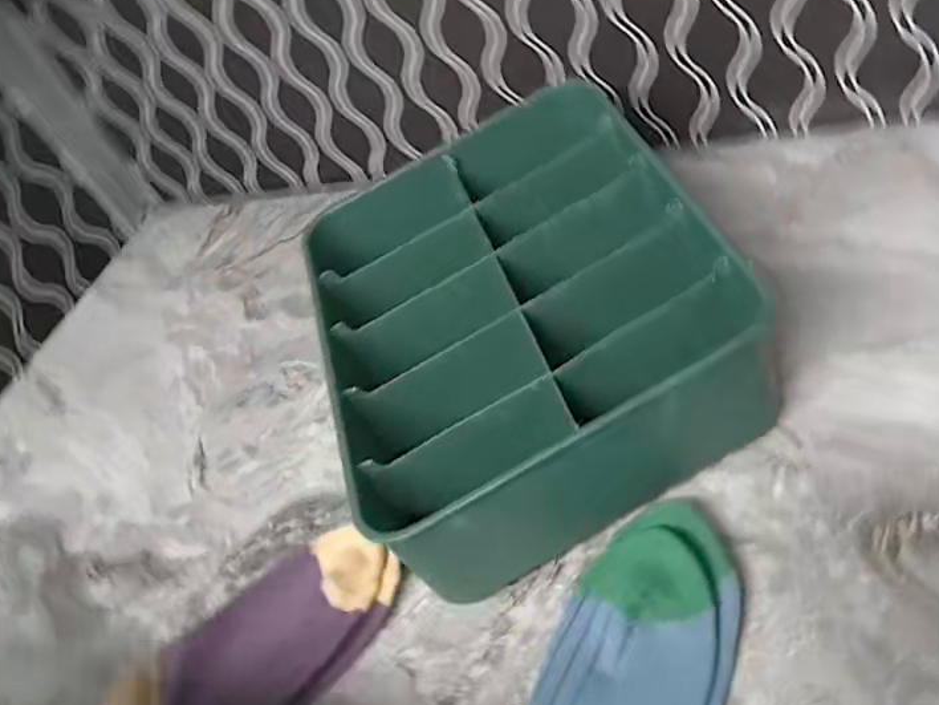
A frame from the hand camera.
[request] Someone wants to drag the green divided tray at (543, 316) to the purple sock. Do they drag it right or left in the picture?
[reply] left
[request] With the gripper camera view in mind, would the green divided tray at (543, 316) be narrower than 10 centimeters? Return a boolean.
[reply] false
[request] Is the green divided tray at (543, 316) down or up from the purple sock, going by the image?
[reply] up
